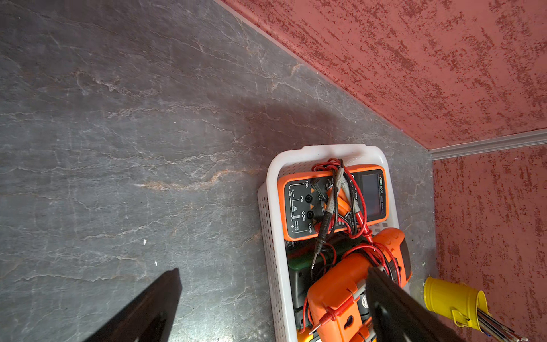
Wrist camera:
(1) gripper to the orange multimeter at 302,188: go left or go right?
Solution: Right.
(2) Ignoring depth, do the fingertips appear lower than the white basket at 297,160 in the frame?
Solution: Yes.
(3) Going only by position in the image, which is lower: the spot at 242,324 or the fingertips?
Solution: The spot at 242,324.
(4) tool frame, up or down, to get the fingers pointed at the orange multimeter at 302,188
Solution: Down.
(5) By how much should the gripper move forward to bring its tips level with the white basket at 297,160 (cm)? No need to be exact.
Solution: ~16 cm.
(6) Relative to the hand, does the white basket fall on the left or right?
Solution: Right.
